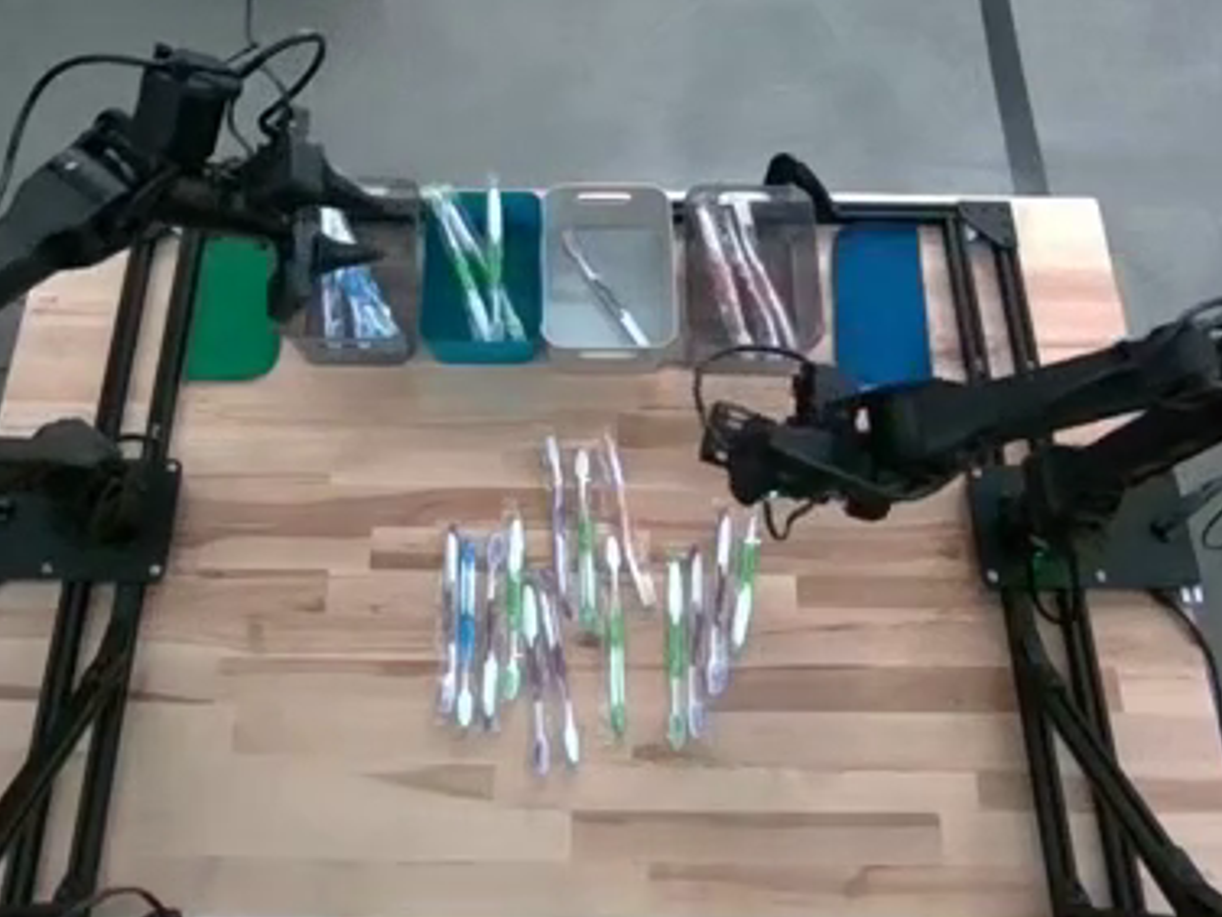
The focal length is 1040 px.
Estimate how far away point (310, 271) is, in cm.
82.7
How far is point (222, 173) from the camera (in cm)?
81.8
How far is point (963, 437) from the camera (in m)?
0.734
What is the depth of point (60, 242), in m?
0.725
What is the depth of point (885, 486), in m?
0.762
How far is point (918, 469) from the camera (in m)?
0.753
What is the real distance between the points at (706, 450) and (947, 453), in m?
0.221
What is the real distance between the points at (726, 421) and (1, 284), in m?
0.570
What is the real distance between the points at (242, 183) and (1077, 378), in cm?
63.6
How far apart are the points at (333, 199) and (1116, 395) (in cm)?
63.0
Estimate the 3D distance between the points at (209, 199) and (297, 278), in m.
0.090
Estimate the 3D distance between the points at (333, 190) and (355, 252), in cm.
6.1
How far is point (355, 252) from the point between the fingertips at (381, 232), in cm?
4.3
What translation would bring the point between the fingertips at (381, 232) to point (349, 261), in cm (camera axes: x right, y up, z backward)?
-2.4, -2.8, 2.4
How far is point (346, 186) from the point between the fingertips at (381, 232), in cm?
5.0
